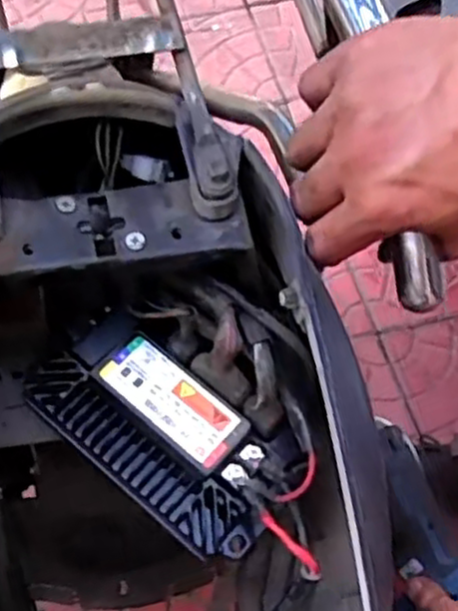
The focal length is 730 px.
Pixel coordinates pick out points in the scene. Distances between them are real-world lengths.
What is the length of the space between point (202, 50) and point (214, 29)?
50 mm

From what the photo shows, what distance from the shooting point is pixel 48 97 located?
1.310ft

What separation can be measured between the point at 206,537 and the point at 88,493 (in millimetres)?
173

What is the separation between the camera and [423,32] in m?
0.371

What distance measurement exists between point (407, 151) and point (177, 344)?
0.163 m

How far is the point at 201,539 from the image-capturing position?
0.404 m

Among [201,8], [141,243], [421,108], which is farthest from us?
[201,8]

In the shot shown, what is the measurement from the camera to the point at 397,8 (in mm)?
1165

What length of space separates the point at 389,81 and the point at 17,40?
0.203m

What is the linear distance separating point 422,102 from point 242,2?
51.49 inches

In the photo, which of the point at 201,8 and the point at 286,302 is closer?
the point at 286,302

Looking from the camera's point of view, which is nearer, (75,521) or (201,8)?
(75,521)

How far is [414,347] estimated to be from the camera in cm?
120.8

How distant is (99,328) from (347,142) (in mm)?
176

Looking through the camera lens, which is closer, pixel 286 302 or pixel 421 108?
pixel 421 108

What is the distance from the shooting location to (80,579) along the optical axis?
63.1 centimetres

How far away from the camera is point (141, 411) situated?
0.414 meters

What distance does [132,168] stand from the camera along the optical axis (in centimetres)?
45.0

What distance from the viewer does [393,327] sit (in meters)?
1.220

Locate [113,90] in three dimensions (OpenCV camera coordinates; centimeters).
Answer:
(-6.3, -11.1, 40.8)

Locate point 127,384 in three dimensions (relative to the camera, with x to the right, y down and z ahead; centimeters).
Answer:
(-6.0, 4.8, 42.1)

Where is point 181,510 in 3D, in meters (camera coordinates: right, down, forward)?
(-0.028, 0.118, 0.403)

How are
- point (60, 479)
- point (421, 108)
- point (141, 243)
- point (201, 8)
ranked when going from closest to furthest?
point (421, 108) < point (141, 243) < point (60, 479) < point (201, 8)
